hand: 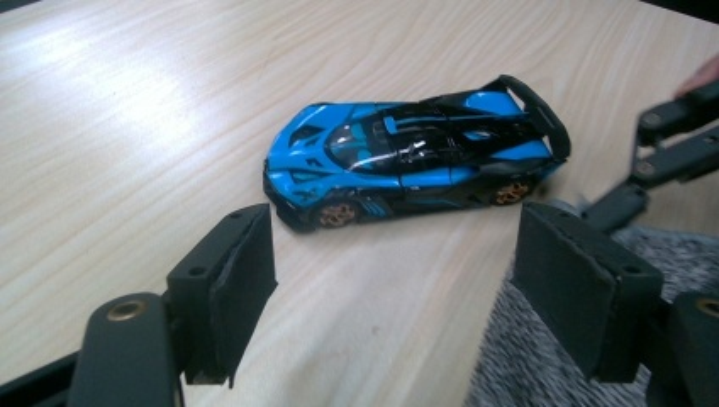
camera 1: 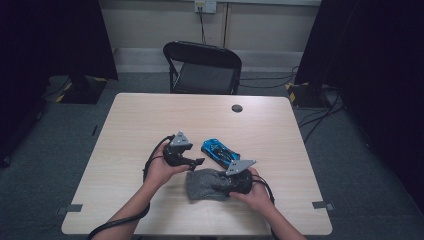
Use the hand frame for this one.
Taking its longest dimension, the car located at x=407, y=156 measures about 153 millimetres.
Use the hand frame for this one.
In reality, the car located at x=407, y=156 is 58 millimetres wide.
